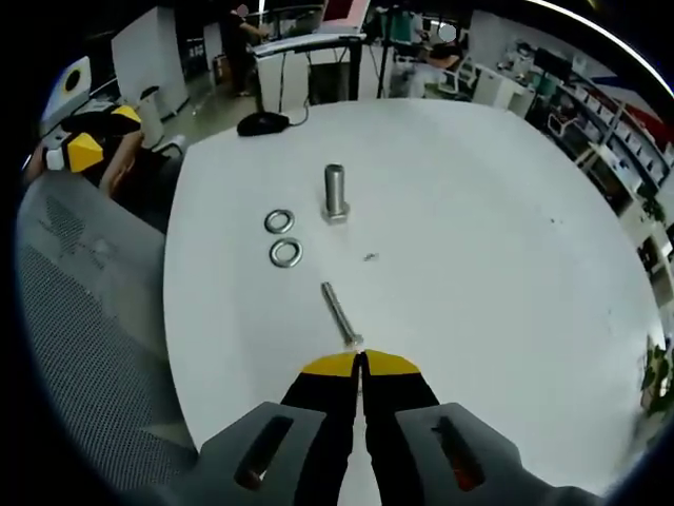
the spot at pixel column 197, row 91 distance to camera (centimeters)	211.6
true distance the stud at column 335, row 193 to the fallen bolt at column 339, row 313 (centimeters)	11.7
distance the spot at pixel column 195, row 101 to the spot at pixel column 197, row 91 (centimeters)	18.8
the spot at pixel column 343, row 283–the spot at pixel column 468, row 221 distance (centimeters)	18.1
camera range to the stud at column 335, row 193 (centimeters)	22.0
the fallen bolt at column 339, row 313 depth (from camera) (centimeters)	19.2
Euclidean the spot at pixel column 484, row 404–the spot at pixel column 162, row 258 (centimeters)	41.8
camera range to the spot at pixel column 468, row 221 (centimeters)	26.2
